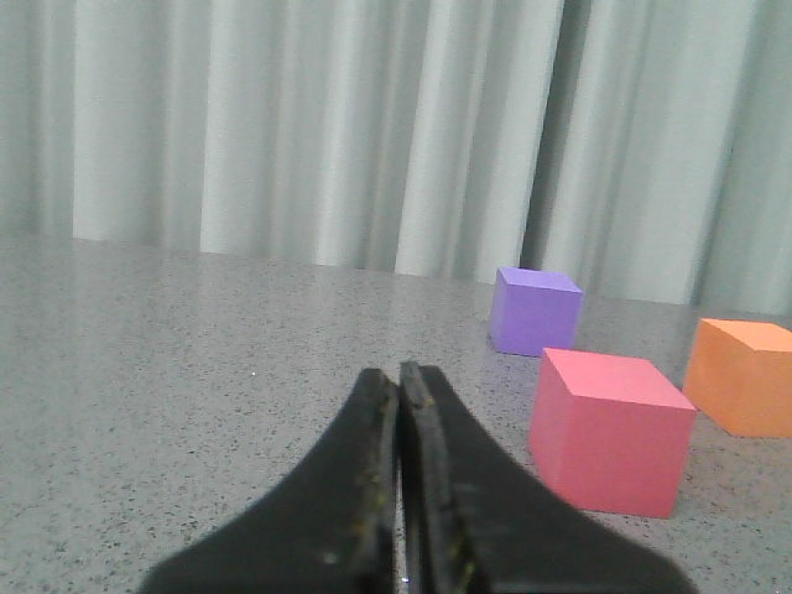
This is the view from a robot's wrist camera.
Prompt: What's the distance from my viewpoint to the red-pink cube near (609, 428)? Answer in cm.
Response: 29.5

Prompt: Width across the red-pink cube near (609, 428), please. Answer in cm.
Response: 8.4

